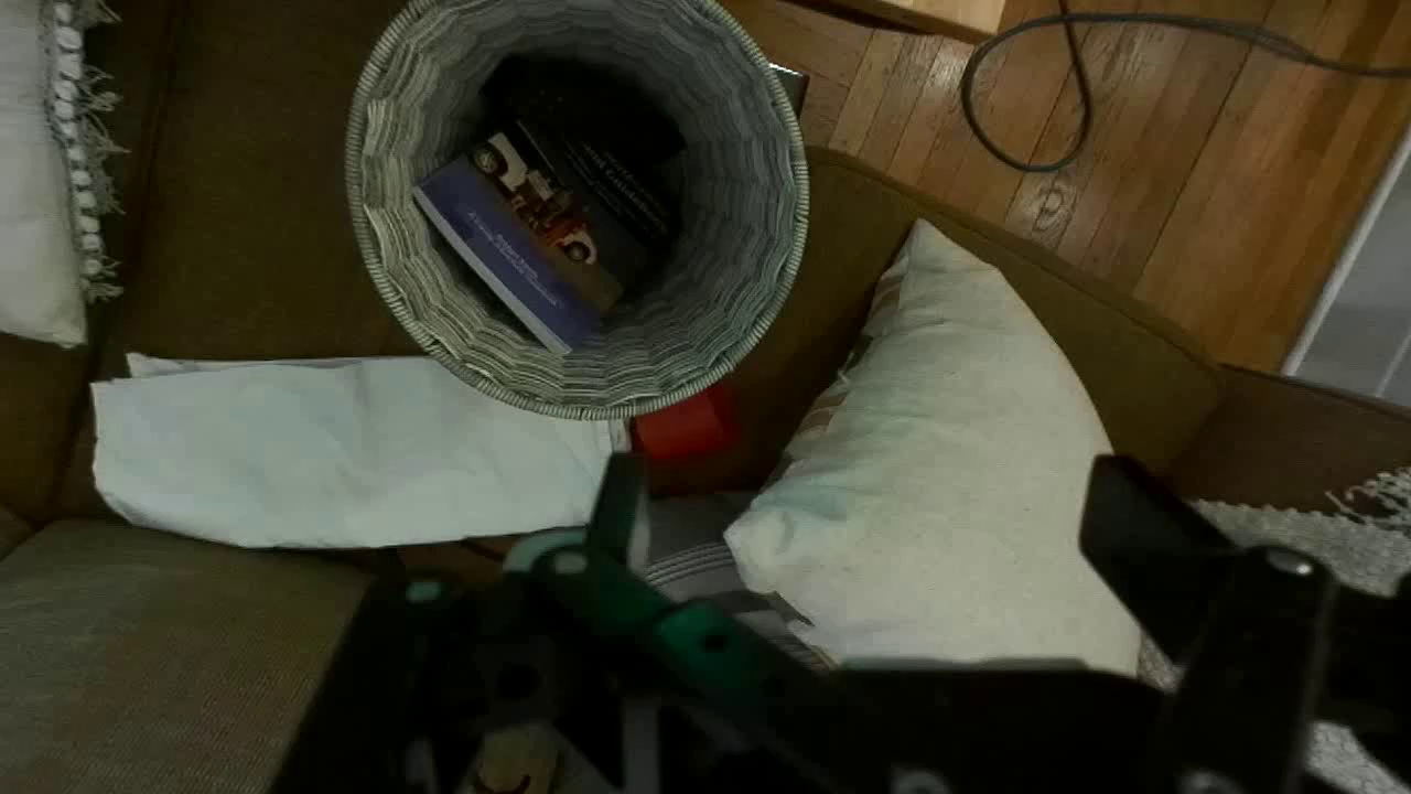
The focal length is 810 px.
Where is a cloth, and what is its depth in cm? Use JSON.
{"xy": [345, 453], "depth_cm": 77.9}
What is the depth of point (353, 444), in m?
0.778
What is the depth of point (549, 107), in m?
0.644
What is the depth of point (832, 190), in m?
0.781
